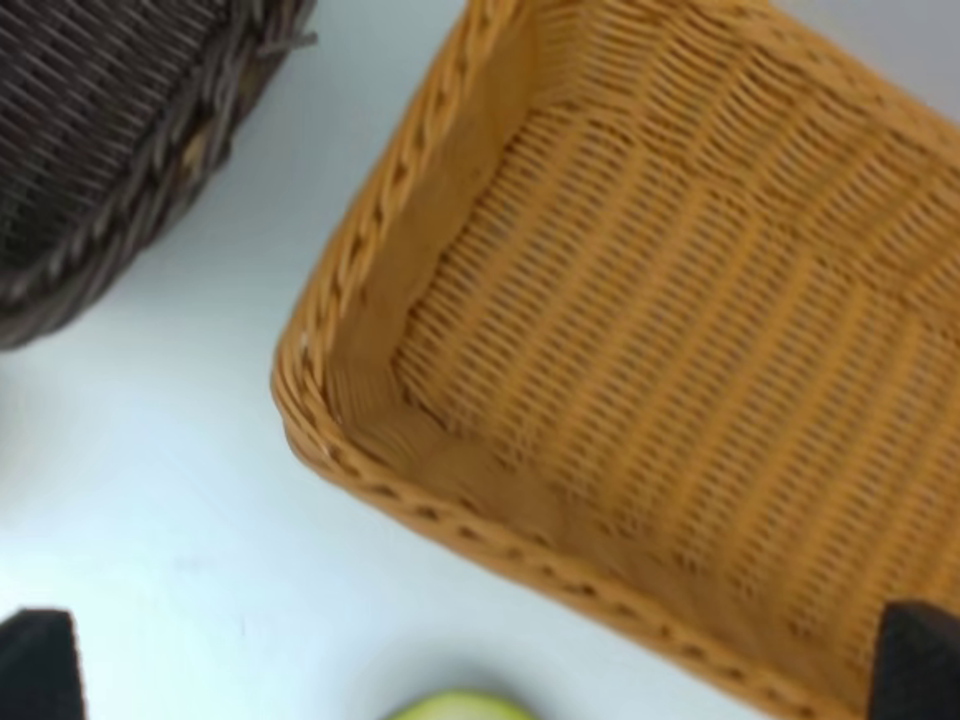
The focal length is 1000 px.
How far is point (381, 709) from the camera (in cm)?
34.5
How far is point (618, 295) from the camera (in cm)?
35.4
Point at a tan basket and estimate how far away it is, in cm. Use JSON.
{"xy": [416, 480], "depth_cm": 28.3}
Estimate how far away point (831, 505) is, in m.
0.358
